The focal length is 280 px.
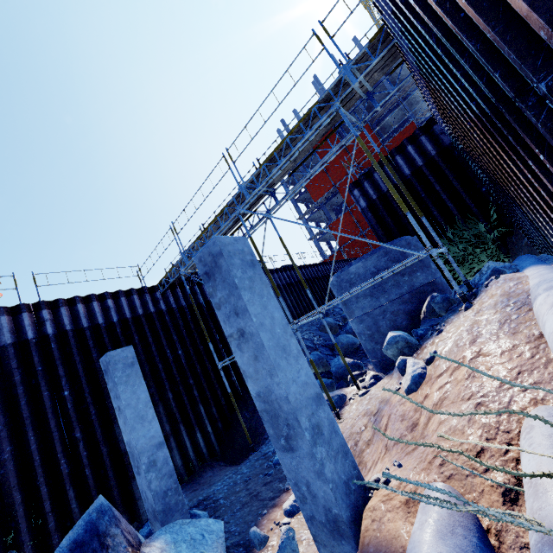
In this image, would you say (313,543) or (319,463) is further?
(313,543)

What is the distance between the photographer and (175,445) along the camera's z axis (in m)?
10.0

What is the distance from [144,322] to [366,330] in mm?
8701

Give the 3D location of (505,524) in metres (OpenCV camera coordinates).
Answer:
(1.70, 1.84, 2.05)

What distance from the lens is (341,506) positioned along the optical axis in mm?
3000

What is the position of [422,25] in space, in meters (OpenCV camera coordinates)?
(1.63, -2.80, 3.08)

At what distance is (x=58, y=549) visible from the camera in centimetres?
369

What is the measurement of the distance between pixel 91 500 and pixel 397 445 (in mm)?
9035

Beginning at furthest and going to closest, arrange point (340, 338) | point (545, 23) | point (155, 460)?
1. point (340, 338)
2. point (155, 460)
3. point (545, 23)

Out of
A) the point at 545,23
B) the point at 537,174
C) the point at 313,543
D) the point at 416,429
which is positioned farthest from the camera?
the point at 313,543

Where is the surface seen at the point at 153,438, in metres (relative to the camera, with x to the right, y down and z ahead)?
(-2.88, 3.79, 6.47)

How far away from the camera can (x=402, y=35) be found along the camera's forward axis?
15.0ft

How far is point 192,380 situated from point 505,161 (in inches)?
465

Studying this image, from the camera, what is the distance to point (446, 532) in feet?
6.86

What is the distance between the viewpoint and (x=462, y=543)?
2.01 meters

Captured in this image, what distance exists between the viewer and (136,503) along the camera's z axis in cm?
853

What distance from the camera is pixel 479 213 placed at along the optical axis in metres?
9.47

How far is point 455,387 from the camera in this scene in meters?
3.36

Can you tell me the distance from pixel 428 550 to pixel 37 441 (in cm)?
1011

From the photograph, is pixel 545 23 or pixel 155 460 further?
pixel 155 460

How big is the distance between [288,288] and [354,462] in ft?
52.8

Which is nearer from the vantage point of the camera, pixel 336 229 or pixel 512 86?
pixel 512 86

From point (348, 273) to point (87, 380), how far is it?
9365 millimetres
